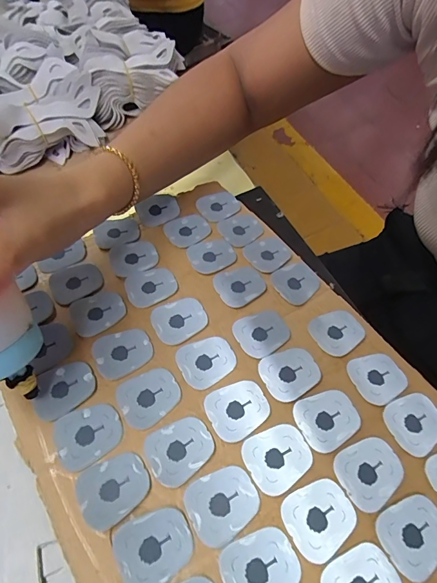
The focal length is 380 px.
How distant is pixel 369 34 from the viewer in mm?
243

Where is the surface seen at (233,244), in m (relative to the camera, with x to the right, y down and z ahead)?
(0.013, -0.041, 0.329)

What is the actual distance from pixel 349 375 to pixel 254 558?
125mm

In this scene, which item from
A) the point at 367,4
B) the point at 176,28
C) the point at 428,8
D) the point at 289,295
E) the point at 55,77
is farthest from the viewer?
the point at 176,28

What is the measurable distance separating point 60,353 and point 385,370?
0.23 meters

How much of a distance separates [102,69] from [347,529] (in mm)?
508

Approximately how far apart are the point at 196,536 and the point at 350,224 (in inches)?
50.31

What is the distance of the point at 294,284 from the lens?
0.31 metres

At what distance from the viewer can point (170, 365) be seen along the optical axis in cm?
26.0

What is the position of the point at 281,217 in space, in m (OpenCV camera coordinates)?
(0.060, -0.071, 0.360)

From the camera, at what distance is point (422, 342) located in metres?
0.39

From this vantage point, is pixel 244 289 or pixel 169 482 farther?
pixel 244 289

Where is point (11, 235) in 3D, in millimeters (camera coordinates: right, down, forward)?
(-100, -27, 183)

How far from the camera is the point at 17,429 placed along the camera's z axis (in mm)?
234

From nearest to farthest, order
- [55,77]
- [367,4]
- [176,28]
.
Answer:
[367,4], [55,77], [176,28]

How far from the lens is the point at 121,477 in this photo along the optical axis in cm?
21.8

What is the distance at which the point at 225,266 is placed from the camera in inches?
12.30

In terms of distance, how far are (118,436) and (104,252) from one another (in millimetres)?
153

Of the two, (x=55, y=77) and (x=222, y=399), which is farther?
(x=55, y=77)

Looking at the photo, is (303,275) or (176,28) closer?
(303,275)

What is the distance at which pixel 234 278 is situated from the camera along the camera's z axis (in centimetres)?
30.5

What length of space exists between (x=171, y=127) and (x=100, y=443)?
9.00 inches

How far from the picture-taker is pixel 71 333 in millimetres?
272
